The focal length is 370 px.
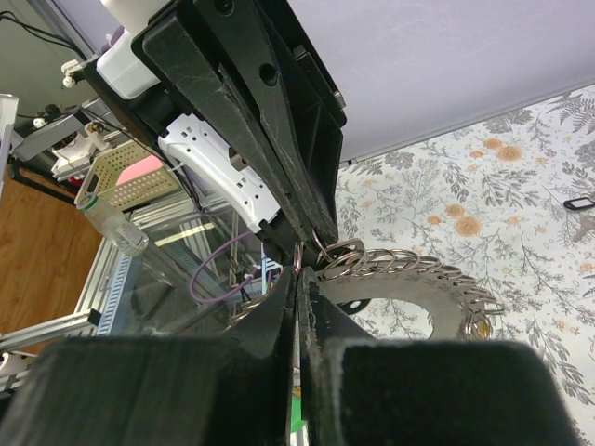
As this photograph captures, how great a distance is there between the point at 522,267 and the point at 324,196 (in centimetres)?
45.7

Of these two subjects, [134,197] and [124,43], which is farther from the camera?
[134,197]

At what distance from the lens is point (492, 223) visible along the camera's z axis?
0.578 metres

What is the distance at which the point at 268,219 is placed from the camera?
1.744ft

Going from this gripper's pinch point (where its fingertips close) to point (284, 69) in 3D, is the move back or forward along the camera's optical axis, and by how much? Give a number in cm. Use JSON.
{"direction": "forward", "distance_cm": 3.1}

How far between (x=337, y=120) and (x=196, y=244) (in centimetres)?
65.3

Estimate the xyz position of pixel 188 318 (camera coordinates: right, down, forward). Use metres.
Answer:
(-0.210, 0.170, 0.677)

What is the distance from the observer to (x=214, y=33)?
157 millimetres

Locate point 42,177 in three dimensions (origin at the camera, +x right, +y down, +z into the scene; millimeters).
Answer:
(-1112, -216, 1548)

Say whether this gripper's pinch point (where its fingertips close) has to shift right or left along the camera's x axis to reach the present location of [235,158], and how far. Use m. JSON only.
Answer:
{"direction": "left", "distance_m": 0.040}

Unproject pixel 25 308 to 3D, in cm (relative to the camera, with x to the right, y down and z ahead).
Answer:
(-129.4, 38.0, 169.0)

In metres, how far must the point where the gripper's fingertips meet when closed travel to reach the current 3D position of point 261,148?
0.060

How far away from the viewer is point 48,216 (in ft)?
6.780

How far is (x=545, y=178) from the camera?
23.43 inches

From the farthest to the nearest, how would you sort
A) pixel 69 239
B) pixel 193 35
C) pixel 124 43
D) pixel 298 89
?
pixel 69 239 > pixel 124 43 > pixel 298 89 > pixel 193 35

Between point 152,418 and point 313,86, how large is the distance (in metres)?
0.189

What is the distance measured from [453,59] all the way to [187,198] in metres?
0.681

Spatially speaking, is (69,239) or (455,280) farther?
(69,239)

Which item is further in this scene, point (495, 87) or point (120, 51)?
point (495, 87)

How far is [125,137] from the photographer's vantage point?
1280 millimetres

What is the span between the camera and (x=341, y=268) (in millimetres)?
166

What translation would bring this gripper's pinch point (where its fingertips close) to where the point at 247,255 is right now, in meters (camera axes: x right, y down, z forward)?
(-0.105, 0.039, 0.579)

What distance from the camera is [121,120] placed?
0.517 metres

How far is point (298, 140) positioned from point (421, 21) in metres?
0.612

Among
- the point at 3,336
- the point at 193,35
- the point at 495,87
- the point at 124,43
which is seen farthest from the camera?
the point at 3,336

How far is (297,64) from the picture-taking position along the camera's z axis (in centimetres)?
18.2

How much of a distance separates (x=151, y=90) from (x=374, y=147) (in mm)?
512
